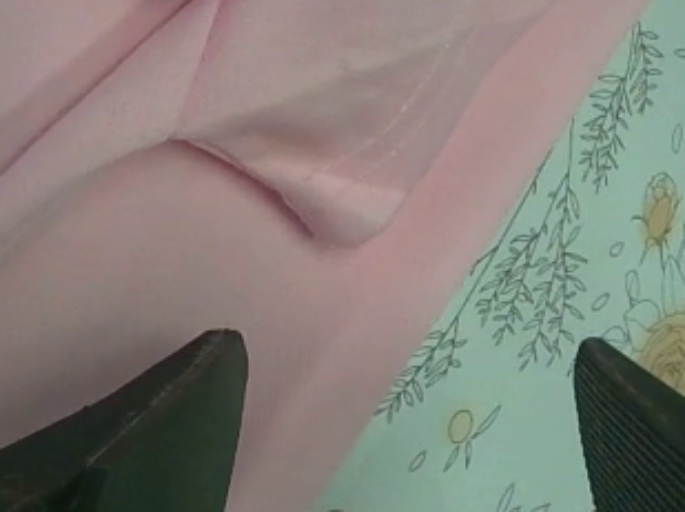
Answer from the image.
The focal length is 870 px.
**Question:** What's nearer the camera in this picture, point (668, 488) or point (513, 393)? Reply in plain English.
**Answer:** Of point (668, 488) and point (513, 393), the shallower in depth is point (668, 488).

**Question:** Compute the depth of point (335, 205) in camera coordinates. Reply in plain English.
**Answer:** Point (335, 205) sits 176mm from the camera.

**Question:** i need the depth for point (377, 107)
Reply in plain English.
**Answer:** The camera's distance to point (377, 107) comes out to 176mm.

**Question:** In terms of distance from the camera, does point (528, 455) exceed point (140, 269)?
**Answer:** yes

**Question:** Give the 3D distance separating point (668, 488) and point (335, 205). Reply in plain English.
**Answer:** The estimated distance from point (335, 205) to point (668, 488) is 98mm.

**Question:** Depth reading at point (100, 459)? Reply in plain English.
**Answer:** Point (100, 459) appears at a camera distance of 91mm.

